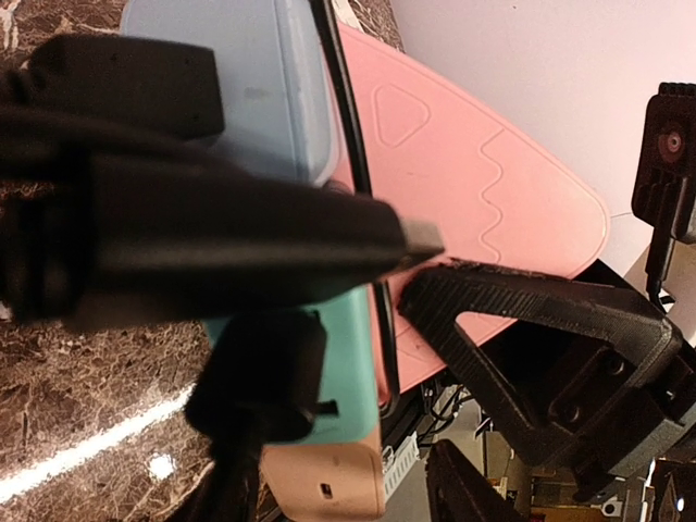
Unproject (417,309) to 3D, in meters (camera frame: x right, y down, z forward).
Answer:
(0.021, 0.013, 0.099)

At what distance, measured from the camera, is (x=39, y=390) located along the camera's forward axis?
5.32 inches

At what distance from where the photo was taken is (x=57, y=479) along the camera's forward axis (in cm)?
13.0

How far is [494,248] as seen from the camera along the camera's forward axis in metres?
0.094

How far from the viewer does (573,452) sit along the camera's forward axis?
0.308ft

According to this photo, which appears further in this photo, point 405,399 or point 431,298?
point 405,399

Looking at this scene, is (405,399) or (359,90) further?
(405,399)

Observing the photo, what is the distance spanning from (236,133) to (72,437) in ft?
0.613

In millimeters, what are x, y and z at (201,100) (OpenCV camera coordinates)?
(-20, -24, 50)

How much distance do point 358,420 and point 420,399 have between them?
1.469ft

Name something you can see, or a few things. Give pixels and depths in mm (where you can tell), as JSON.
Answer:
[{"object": "black plug", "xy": [261, 382]}, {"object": "teal strip", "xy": [348, 370], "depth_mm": 62}]

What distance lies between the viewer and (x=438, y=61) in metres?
0.658

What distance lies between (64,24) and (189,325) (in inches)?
8.17

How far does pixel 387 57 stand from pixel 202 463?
0.795ft

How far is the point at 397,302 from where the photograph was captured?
0.332 feet

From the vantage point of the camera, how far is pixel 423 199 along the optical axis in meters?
0.091

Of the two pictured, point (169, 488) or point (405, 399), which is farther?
point (405, 399)

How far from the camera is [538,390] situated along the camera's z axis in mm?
109
